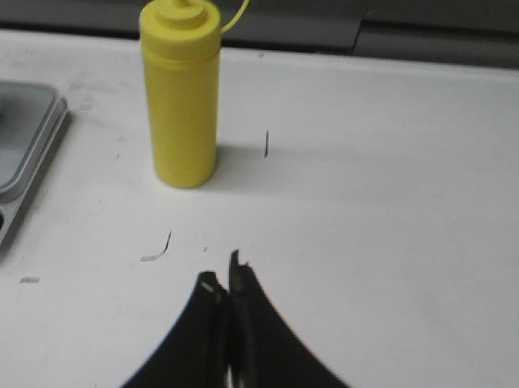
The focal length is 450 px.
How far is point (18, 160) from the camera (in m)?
0.42
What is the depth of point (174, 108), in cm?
36.7
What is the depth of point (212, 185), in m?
0.45
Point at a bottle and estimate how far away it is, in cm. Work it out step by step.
Location: (180, 22)
Edges: (145, 77), (218, 77)
Apparent size = 218 − 145 = 73 px
Physical size ≈ 5.7 cm
Depth = focal length × physical size ÷ apparent size = 450 × 5.7 ÷ 73 = 35.1 cm
